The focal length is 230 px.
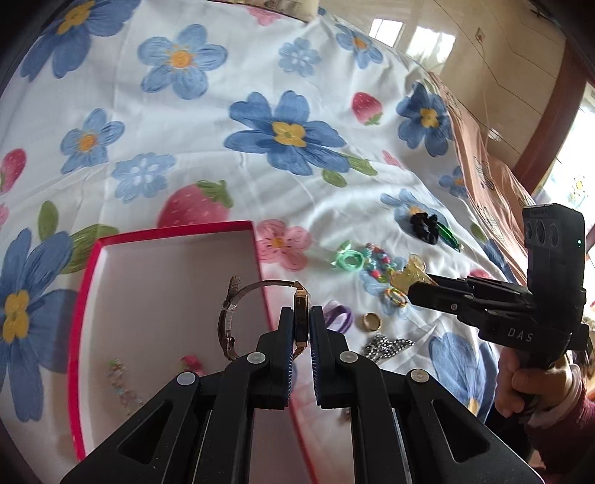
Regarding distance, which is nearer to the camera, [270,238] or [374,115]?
[270,238]

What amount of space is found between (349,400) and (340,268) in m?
0.224

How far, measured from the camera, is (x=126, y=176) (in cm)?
27.1

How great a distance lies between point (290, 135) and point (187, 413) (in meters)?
0.513

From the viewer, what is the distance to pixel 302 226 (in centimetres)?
31.3

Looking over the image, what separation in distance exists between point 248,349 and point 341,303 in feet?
0.380

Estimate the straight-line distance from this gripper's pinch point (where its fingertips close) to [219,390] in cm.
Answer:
7.5

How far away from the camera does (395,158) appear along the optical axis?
24.06 inches

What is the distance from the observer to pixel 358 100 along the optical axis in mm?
525

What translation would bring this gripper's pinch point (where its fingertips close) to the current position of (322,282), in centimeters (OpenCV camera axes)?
(2.5, -0.2, 13.7)

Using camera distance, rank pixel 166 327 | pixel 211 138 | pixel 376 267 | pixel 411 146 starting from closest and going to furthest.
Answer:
1. pixel 166 327
2. pixel 376 267
3. pixel 211 138
4. pixel 411 146

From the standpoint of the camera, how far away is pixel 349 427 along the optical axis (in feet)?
0.523

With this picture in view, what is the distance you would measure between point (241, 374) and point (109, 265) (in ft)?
0.851

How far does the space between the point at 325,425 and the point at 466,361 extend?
210 millimetres

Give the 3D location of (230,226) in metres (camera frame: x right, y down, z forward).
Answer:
(-0.084, -0.034, 0.260)

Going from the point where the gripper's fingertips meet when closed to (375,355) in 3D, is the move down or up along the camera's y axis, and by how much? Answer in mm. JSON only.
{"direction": "down", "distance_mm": 71}

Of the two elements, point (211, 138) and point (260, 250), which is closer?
point (260, 250)

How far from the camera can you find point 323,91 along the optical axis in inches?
18.54

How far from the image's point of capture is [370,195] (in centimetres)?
40.6

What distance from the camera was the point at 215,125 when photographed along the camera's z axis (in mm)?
386

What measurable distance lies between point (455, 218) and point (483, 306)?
592 mm

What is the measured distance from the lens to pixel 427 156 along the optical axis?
0.630 metres

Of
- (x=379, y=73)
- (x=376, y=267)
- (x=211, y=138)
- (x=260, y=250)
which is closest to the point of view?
(x=260, y=250)

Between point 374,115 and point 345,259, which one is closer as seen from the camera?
point 345,259

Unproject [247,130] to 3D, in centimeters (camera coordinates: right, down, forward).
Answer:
(-11.1, -26.0, 41.7)

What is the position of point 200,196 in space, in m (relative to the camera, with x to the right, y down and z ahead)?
(-0.146, -0.085, 0.301)

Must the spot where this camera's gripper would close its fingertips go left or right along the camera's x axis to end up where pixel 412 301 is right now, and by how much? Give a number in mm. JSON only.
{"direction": "right", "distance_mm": 90}
